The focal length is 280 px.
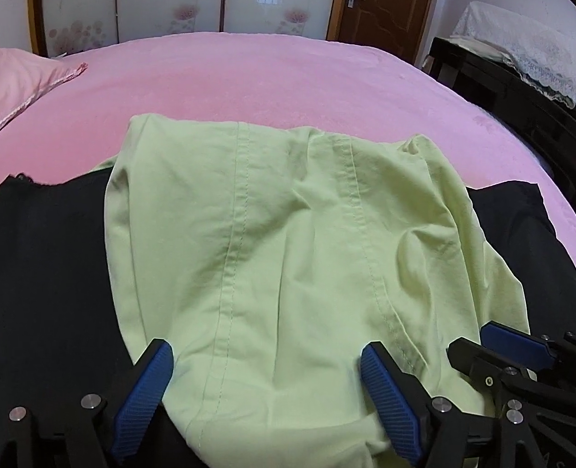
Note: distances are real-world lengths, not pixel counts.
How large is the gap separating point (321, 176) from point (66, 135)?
0.32 metres

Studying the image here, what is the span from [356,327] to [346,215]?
0.07 metres

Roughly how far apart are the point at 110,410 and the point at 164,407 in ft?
0.11

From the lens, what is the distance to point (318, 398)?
95 mm

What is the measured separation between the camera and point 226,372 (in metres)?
0.10

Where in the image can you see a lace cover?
(558, 59)

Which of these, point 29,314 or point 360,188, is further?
point 360,188

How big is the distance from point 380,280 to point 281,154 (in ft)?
0.29

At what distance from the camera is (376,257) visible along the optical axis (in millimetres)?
149

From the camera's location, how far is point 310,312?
0.12 metres

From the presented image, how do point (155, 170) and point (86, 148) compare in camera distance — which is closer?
point (155, 170)

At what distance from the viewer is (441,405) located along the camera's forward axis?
6.3 cm

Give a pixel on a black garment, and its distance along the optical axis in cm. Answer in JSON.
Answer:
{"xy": [31, 262], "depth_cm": 11.6}

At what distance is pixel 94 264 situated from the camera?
0.13 metres

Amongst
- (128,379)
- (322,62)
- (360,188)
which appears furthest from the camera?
(322,62)

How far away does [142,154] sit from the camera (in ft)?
0.42

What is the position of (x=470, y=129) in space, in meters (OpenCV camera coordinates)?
(0.371, -0.224, 0.459)

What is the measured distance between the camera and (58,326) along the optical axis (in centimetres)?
9.8

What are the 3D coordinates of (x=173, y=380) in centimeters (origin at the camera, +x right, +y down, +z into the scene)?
(-4.3, 5.5, 9.1)

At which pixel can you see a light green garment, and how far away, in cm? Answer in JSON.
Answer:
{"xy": [288, 253], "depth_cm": 13.6}

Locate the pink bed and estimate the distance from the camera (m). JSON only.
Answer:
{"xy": [265, 83], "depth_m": 0.411}
